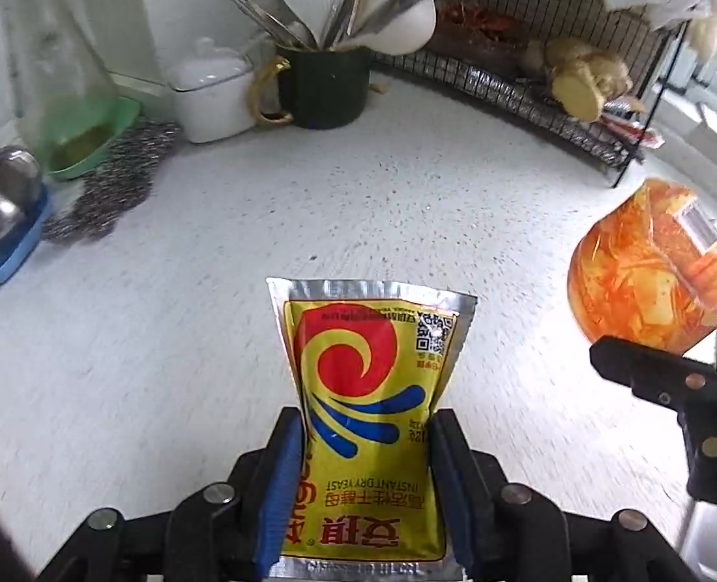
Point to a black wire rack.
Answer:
[522, 90]

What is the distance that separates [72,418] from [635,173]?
0.566 meters

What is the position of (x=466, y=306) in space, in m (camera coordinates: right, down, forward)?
(0.032, 0.004, 0.116)

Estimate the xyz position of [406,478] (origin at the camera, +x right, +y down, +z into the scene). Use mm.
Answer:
(12, 48, 95)

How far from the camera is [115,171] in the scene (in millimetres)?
286

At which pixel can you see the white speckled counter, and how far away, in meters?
(203, 279), 0.263 meters

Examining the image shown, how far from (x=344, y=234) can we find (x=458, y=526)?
237 millimetres

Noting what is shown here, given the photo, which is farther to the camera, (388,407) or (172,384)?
(172,384)

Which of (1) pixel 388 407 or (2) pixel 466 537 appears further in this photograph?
(1) pixel 388 407

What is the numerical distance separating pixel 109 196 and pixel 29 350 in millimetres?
140

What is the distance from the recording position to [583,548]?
0.058 metres

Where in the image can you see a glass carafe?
(53, 64)

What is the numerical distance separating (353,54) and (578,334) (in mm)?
284

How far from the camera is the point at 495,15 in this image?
36.7 cm

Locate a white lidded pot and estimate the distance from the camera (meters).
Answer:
(212, 94), 0.297 meters

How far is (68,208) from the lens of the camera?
0.877 ft

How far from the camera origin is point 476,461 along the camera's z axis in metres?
0.084

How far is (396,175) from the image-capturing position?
32.5 cm

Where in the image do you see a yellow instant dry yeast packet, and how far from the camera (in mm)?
[365, 372], 107 mm

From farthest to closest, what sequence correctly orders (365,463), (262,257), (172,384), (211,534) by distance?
(262,257), (172,384), (365,463), (211,534)

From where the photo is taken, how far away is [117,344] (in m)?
0.234

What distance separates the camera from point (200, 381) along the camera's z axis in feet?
0.737
